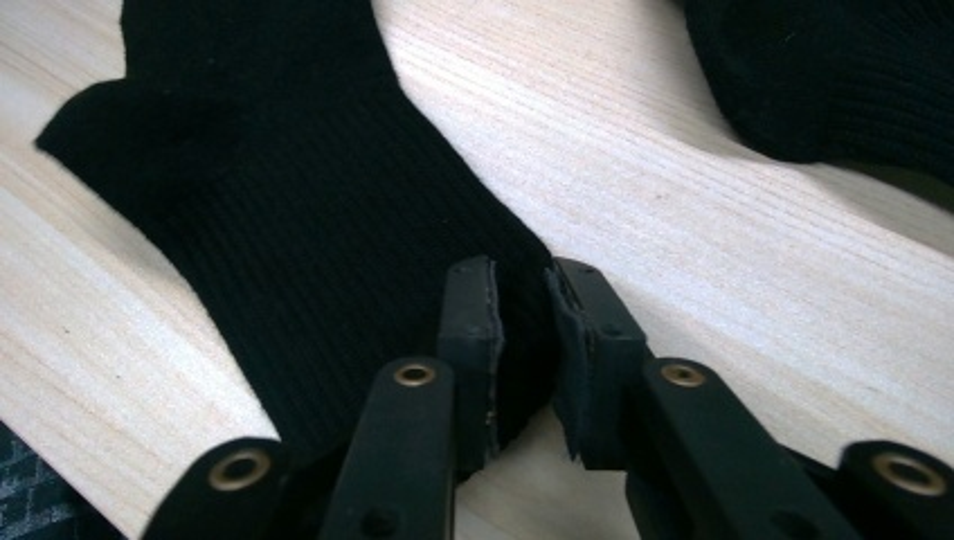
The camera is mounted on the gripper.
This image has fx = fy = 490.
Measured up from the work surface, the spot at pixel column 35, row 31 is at 0 in.
